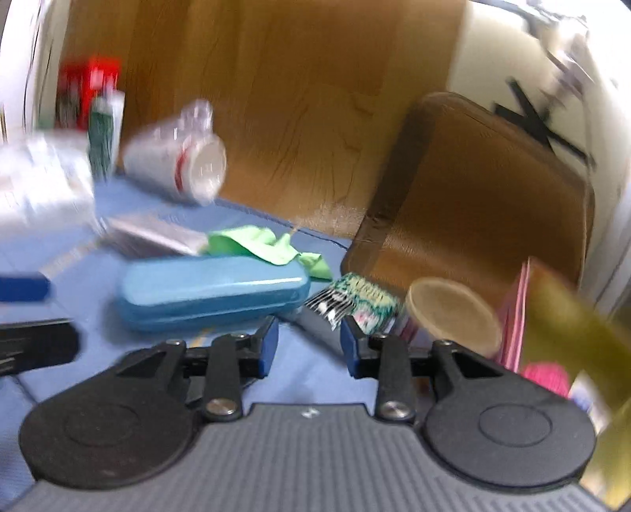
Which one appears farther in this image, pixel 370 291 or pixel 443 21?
pixel 443 21

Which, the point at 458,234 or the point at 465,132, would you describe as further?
the point at 458,234

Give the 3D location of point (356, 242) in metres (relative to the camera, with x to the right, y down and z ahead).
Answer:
(0.063, -0.014, 0.377)

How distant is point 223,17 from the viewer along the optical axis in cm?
31.8

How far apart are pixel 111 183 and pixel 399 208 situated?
41.8 cm

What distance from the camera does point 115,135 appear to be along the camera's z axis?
0.330 m

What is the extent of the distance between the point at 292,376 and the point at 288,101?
0.349m

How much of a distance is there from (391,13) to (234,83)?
245 millimetres

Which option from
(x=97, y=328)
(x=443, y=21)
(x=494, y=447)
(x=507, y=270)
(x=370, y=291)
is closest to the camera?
(x=494, y=447)

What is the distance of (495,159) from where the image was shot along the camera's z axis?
1.031ft

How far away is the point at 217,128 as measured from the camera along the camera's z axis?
40.7cm

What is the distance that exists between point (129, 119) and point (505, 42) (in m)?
0.620

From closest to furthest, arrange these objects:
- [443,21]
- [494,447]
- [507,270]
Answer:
[494,447]
[443,21]
[507,270]

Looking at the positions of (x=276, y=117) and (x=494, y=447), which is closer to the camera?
(x=494, y=447)

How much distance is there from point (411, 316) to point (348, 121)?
0.946 feet

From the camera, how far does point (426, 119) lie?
1.091 ft

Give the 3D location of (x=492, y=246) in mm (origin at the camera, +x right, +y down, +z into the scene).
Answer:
(252, -10, 346)

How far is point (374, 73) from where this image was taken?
33.0cm

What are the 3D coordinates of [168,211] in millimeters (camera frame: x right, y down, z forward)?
(-174, -53, 337)

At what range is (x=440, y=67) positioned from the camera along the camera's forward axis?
304 mm

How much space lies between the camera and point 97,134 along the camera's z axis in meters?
0.318

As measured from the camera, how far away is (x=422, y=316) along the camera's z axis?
0.183 meters

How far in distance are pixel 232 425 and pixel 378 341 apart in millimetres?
64
